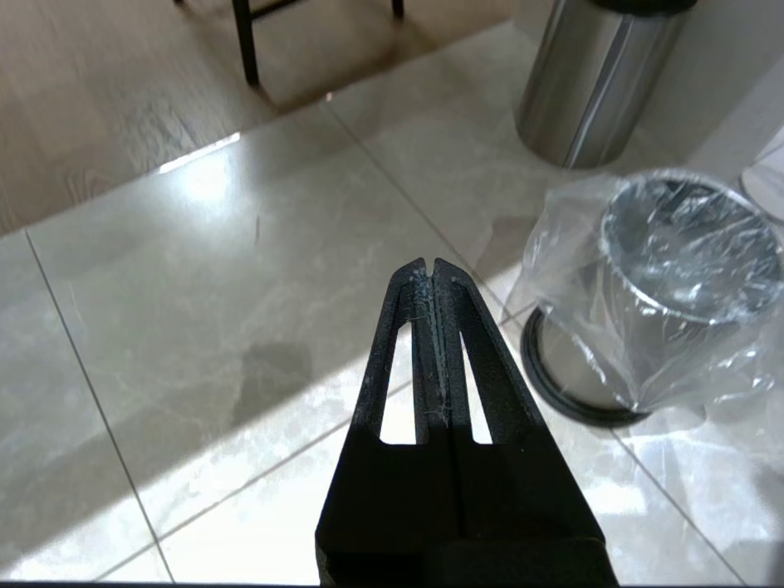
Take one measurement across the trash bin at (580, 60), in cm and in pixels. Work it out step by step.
Physical size ≈ 20.9 cm
Edge pixels: (541, 41), (649, 94)
Apparent size = √((649 − 541)² + (94 − 41)²) = 120 px
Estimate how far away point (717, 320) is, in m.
0.56
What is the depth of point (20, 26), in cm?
130.7
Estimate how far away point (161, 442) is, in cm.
79.9
